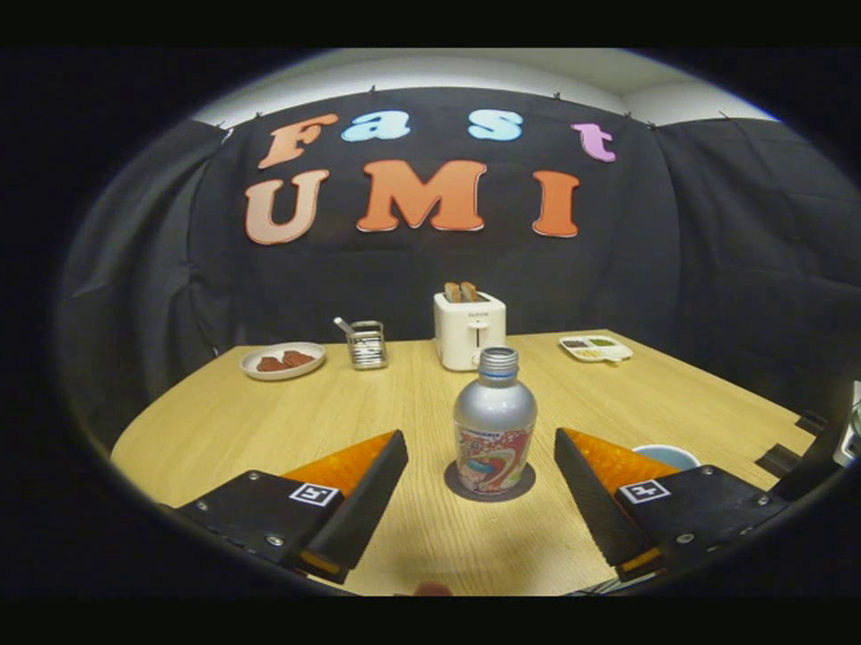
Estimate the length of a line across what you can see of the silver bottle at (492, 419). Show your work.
Actual span ≈ 6.2 cm
Opposite edges: (454, 419), (536, 419)
Span in the image = 536 - 454 = 82 px
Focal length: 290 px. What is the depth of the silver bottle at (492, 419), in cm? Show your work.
Distance = focal length * actual span / span in the image = 290 * 6.2 / 82 = 21.9 cm
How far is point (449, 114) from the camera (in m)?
0.590
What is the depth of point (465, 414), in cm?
20.8
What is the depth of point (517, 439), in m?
0.208
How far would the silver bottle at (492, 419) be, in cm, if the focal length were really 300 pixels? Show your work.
Distance = focal length * actual span / span in the image = 300 * 6.2 / 82 = 22.7 cm
